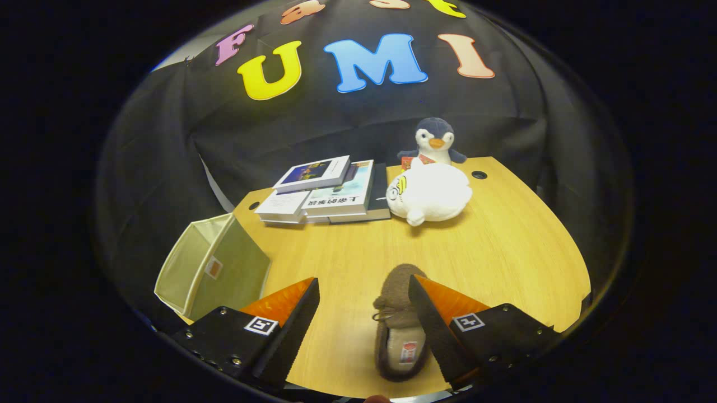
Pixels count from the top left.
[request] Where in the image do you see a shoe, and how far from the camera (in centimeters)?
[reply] (400, 325), 19 centimeters
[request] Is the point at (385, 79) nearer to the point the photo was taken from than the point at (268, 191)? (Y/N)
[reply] Y
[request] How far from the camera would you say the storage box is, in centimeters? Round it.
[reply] 22 centimeters
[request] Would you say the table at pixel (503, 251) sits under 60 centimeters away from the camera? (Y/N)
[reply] Y
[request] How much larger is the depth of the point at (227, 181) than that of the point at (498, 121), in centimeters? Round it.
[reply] 32 centimeters
